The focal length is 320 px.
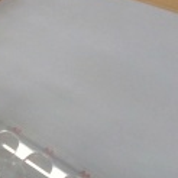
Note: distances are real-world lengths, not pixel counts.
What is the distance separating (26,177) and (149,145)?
0.13m

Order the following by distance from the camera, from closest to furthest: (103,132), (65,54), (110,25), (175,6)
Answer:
(103,132) < (65,54) < (110,25) < (175,6)

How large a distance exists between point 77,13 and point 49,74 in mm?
109

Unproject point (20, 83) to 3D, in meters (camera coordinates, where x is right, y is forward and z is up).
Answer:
(-0.068, 0.308, 0.006)

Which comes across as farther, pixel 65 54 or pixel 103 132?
pixel 65 54

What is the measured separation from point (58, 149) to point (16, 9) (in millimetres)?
211

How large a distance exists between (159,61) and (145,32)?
0.156 feet

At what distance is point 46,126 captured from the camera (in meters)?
0.28

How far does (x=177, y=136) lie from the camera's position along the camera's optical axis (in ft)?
0.91

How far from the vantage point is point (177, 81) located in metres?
0.32

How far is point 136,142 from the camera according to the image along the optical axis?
0.27 m

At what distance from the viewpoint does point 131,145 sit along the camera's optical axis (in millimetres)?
270

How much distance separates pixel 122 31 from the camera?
1.214 feet

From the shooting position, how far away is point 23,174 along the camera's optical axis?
0.17 metres

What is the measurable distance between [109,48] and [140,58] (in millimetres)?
35

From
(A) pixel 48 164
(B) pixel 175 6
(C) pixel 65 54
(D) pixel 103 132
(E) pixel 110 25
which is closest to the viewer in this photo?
(A) pixel 48 164

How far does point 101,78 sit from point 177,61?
8.1 centimetres

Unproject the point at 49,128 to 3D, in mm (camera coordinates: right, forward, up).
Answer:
(-34, 276, -34)

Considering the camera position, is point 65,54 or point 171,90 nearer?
point 171,90

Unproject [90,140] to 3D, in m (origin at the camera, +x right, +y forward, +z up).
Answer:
(0.000, 0.270, -0.043)

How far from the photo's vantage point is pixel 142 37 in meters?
0.36

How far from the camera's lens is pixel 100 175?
25.0 centimetres

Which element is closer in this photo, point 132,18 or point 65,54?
point 65,54
